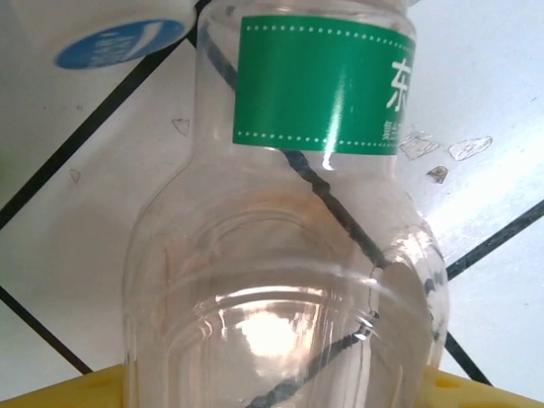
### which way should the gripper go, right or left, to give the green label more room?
left

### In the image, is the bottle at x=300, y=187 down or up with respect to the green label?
down

